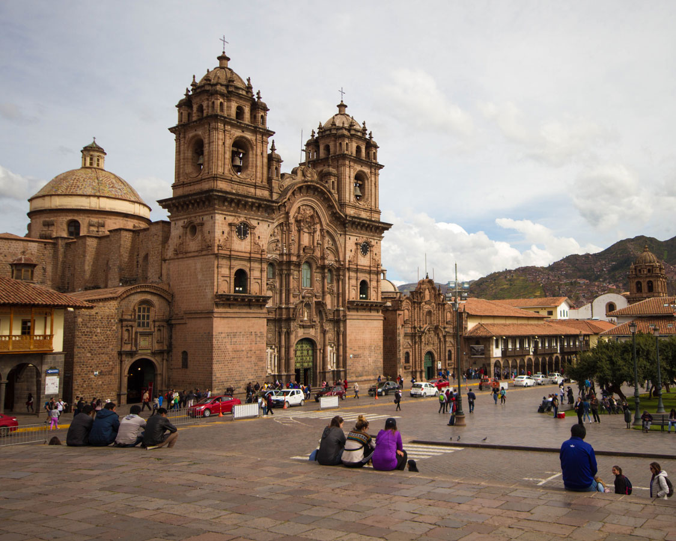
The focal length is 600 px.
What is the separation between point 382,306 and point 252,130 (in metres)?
19.3

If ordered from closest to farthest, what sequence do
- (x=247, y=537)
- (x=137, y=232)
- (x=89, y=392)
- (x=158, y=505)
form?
1. (x=247, y=537)
2. (x=158, y=505)
3. (x=89, y=392)
4. (x=137, y=232)

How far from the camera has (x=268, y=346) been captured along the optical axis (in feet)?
144

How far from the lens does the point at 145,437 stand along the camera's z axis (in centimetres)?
1650

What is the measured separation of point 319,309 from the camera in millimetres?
47906

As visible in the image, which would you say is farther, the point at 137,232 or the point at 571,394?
the point at 137,232

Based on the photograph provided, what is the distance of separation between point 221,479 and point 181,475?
3.17 feet

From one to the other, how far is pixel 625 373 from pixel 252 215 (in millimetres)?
25953

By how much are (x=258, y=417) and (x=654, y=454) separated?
20.2 m

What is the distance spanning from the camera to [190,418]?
3247cm

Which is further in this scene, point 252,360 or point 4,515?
point 252,360

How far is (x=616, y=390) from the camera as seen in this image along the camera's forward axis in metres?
35.9

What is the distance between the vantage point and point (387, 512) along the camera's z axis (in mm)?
9789

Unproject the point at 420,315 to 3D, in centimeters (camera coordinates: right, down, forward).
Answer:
(842, 464, 6131)

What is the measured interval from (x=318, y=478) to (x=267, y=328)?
31460 mm

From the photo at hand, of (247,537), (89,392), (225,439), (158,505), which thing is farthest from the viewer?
(89,392)

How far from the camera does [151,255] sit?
1731 inches

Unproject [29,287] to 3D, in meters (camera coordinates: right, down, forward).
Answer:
(-17.08, 0.92, 33.22)

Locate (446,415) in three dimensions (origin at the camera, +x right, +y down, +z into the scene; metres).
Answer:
(6.06, 8.09, 33.56)

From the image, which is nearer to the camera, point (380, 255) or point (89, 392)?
point (89, 392)

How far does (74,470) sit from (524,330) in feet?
208

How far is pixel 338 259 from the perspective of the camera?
164 feet

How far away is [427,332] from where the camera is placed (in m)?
61.8
